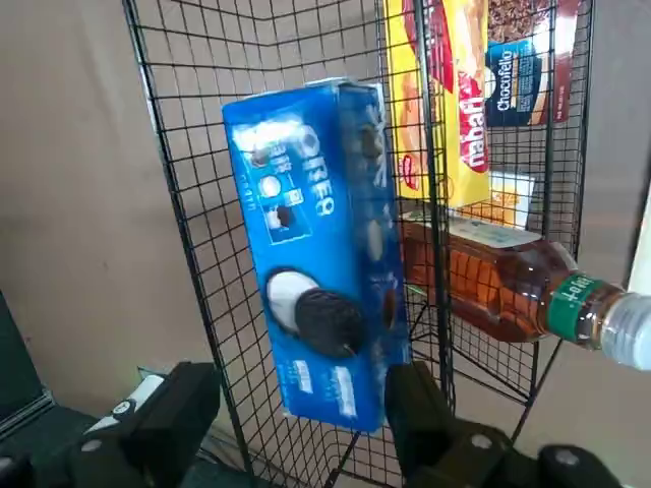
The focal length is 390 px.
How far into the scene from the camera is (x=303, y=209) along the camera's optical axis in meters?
0.186

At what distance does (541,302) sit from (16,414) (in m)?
1.776

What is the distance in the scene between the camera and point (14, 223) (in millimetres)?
1101

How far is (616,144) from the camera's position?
44.9 cm

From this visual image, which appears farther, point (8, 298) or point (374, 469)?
point (8, 298)

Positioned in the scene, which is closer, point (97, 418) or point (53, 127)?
point (53, 127)

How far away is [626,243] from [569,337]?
33.0 centimetres

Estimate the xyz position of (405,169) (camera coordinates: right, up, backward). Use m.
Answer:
(0.075, 0.077, -0.384)

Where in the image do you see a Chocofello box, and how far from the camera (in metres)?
(521,63), 0.412 metres

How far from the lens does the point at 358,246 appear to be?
7.22 inches

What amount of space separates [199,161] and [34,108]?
19.21 inches

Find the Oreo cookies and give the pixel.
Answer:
(320,255)

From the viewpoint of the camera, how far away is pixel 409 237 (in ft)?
1.145

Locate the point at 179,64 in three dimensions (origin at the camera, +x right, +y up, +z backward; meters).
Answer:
(-0.257, 0.317, -0.673)

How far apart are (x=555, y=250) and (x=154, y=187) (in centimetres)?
75.4

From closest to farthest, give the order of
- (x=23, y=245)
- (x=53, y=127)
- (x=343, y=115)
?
(x=343, y=115), (x=53, y=127), (x=23, y=245)

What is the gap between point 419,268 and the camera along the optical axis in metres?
0.338

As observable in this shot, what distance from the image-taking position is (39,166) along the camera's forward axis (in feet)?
3.141

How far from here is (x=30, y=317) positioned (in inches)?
49.81
